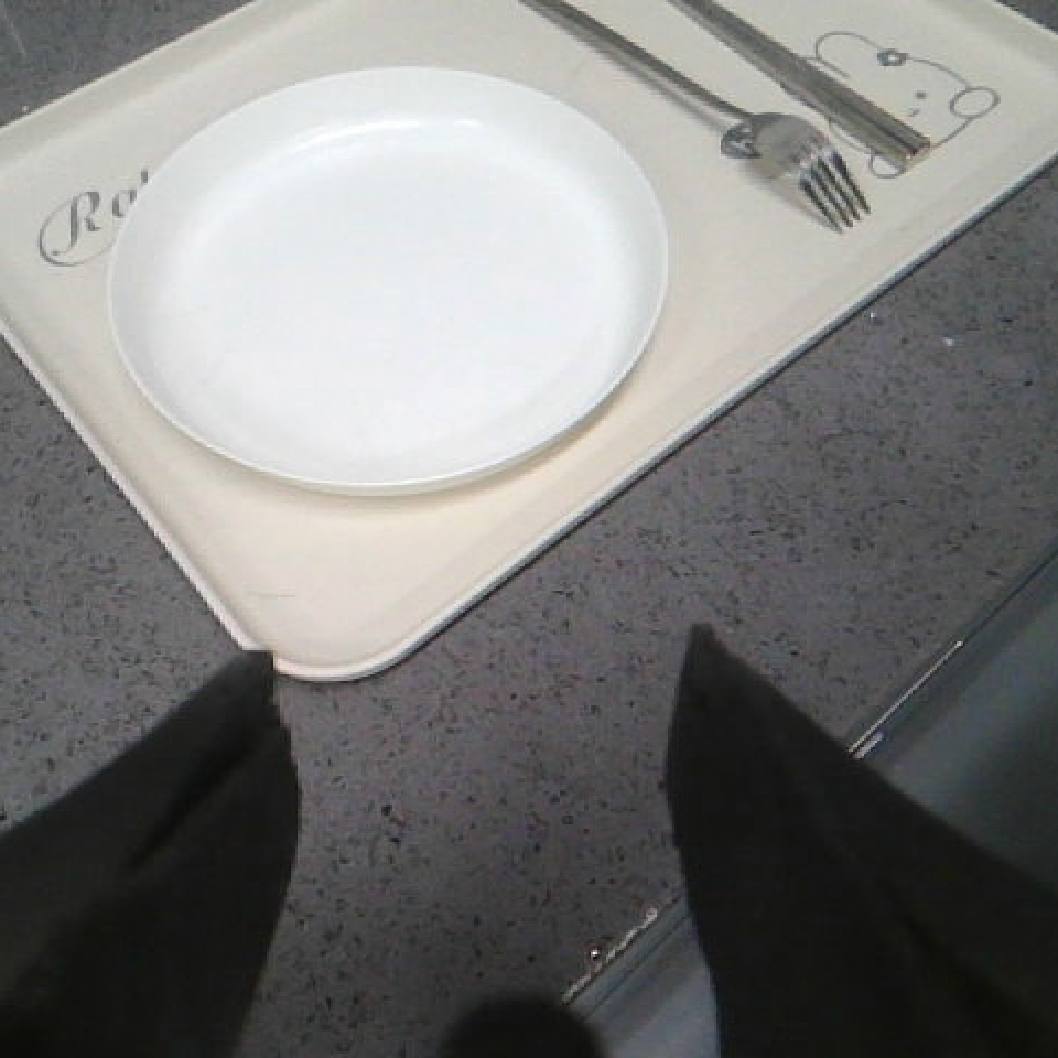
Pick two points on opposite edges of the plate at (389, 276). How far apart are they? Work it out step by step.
True size ≈ 18.3 cm
Edge pixels: (109, 281), (664, 281)
Size in pixels = 664 − 109 = 555 px
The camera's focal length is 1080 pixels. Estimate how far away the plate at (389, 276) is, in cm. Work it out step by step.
Depth = focal length × true size ÷ size in pixels = 1080 × 18.3 ÷ 555 = 35.6 cm
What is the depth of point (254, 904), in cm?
10.0
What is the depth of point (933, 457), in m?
0.329
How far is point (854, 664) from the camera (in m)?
0.295
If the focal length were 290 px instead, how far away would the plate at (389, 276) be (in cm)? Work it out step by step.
Depth = focal length × true size ÷ size in pixels = 290 × 18.3 ÷ 555 = 9.6 cm
